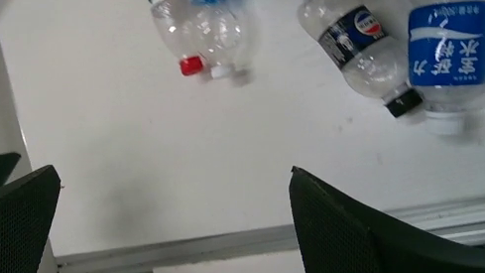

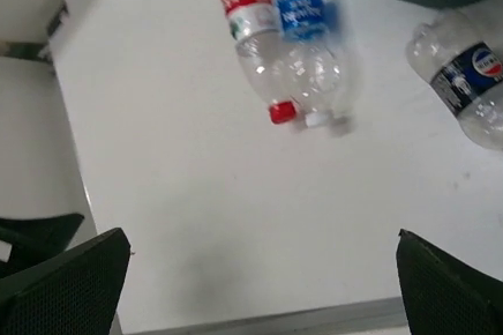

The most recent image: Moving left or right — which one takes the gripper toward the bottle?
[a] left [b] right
b
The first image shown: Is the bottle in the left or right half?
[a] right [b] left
a
